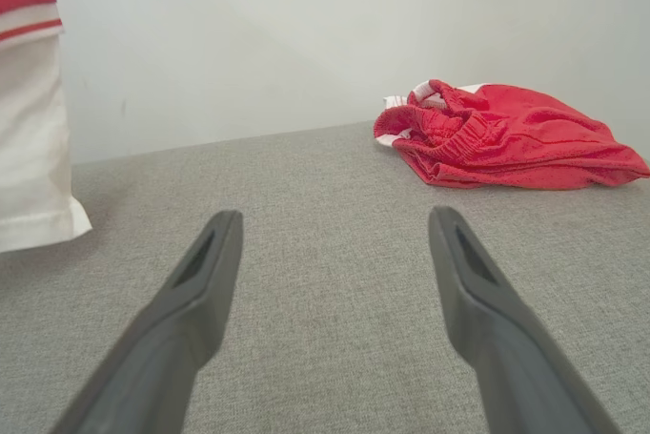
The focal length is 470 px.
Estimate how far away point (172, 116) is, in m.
0.59
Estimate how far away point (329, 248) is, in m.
0.28
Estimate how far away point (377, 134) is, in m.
0.39
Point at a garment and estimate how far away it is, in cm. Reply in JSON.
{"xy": [489, 134], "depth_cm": 31.6}
